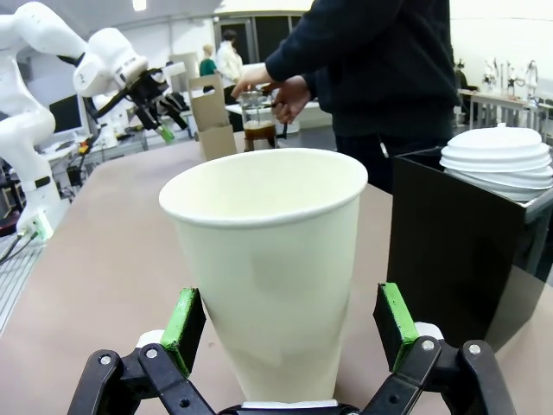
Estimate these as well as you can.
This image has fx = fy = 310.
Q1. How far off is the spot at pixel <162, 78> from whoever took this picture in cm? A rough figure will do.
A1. Looks like 66 cm.

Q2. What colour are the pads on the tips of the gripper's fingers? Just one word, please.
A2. Green

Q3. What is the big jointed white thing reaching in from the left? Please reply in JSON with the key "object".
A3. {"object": "robot arm"}

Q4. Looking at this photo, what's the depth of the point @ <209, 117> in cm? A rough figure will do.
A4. Roughly 81 cm from the viewpoint.

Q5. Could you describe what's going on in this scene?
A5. A gripper with green-tipped black fingers is at a paper cup on a long table in what looks like a lab. Behind it, a person in dark clothing handles a glass vessel with brown liquid, and a robot arm reaches in from the left. A black box and a stack of white lids or dishes are on the right, with more people and equipment in the background.

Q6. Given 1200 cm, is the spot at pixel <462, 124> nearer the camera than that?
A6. yes

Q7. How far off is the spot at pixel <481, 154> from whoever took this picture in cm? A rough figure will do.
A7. Roughly 17 cm from the viewpoint.

